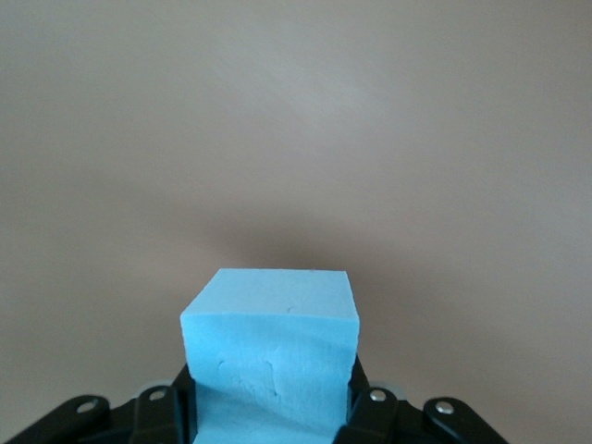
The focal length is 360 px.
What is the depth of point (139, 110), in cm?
30.8
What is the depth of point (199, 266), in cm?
33.2
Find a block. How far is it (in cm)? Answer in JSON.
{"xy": [270, 335], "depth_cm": 12.9}
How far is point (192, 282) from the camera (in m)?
0.34
